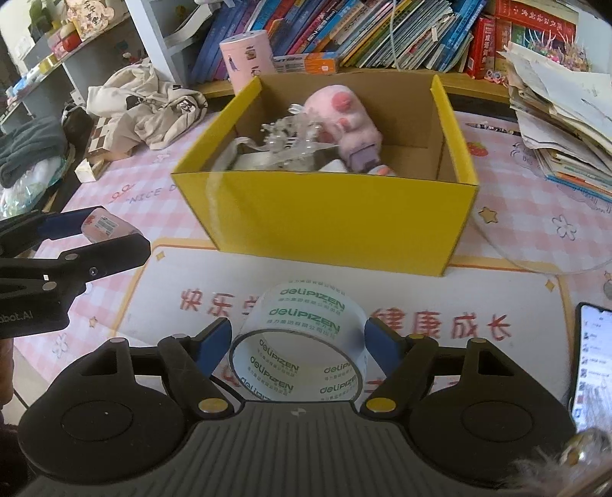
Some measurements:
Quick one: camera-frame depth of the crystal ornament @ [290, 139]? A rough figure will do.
About 11 inches.
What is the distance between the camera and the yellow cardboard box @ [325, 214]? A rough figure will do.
About 9 inches.
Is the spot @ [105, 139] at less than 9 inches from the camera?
No.
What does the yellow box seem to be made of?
It seems to be made of cardboard.
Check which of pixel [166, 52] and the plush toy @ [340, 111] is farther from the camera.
Pixel [166, 52].
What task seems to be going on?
The grippers seem to be picking up small items, possibly to put them in the box.
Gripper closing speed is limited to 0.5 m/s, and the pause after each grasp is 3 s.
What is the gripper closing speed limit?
0.5 m/s
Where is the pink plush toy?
In the yellow box
